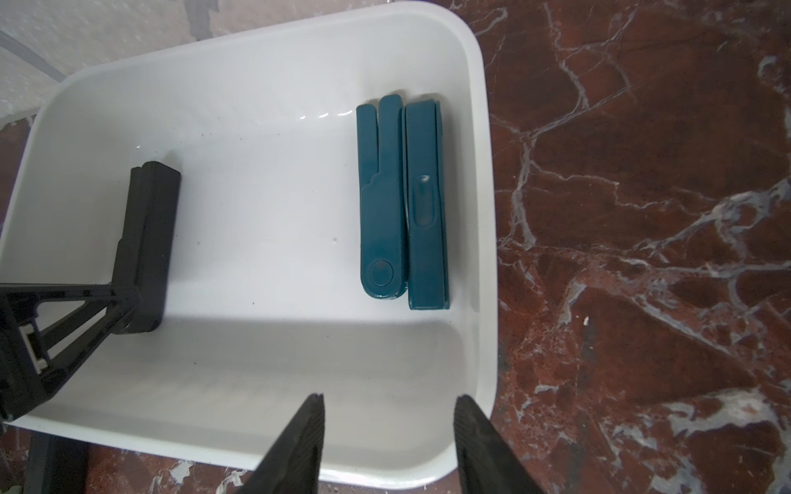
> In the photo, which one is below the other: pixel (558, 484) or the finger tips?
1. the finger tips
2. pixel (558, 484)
2. pixel (558, 484)
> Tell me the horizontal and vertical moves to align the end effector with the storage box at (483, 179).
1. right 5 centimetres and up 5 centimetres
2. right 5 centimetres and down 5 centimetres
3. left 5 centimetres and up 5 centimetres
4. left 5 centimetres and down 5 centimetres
1. right 5 centimetres and up 5 centimetres
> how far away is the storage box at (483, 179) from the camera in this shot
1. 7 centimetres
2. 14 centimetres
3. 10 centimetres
2. 14 centimetres
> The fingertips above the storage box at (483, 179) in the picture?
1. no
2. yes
1. no
